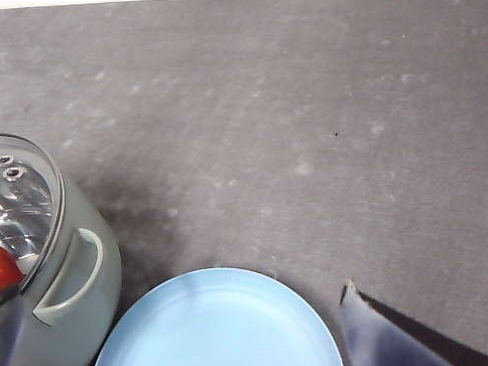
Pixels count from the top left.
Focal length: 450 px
Input: How big is the gap between the gripper tips and the blue plate at (223, 346)?
Output: ~269 millimeters.
Input: Would the gripper still be short of the shiny pot bowl at (4, 195) after advancing 200 millimeters in the direction it points?
Output: Yes.
Input: How far to the side of the end effector does the shiny pot bowl at (4, 195) lie?
Output: 175 millimeters left.
